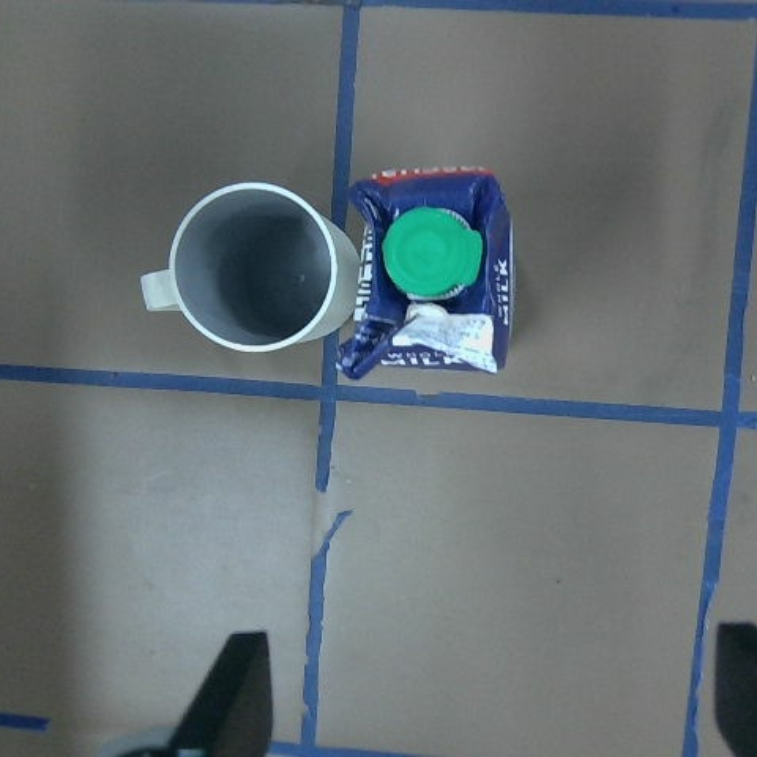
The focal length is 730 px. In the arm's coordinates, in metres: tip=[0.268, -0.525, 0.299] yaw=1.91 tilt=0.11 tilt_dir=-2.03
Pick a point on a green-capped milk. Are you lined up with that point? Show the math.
Green-capped milk: pixel (431, 275)
Going straight down, the gripper lands at: (490, 463)
Gap right in the image ≈ -0.019 m
Gap up in the image ≈ 0.094 m
Image right, in the arm's axes = (cos(yaw), sin(yaw)) = (cos(1.91), sin(1.91)) = (-0.333, 0.943)
Image up, in the arm's axes = (-sin(yaw), cos(yaw)) = (-0.943, -0.333)
Move = gap right · image right + gap up · image up = -0.019 · (-0.333, 0.943) + 0.094 · (-0.943, -0.333) = (-0.082, -0.049) m
Goal = tip + move = (0.268, -0.525) + (-0.082, -0.049) = (0.186, -0.574) m
Length of the move = √((-0.082)² + (-0.049)²) = 0.096 m
Lined up (within 0.02 m)? 0.096 ≥ 0.02, so no
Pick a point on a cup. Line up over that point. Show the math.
Cup: pixel (257, 265)
Going straight down, the gripper lands at: (490, 463)
Gap right in the image ≈ -0.141 m
Gap up in the image ≈ 0.125 m
Image right, in the arm's axes = (cos(yaw), sin(yaw)) = (cos(1.91), sin(1.91)) = (-0.333, 0.943)
Image up, in the arm's axes = (-sin(yaw), cos(yaw)) = (-0.943, -0.333)
Move = gap right · image right + gap up · image up = -0.141 · (-0.333, 0.943) + 0.125 · (-0.943, -0.333) = (-0.071, -0.175) m
Goal = tip + move = (0.268, -0.525) + (-0.071, -0.175) = (0.197, -0.700) m
Length of the move = √((-0.071)² + (-0.175)²) = 0.189 m
Lined up before moving (within 0.02 m)? 0.189 ≥ 0.02, so no
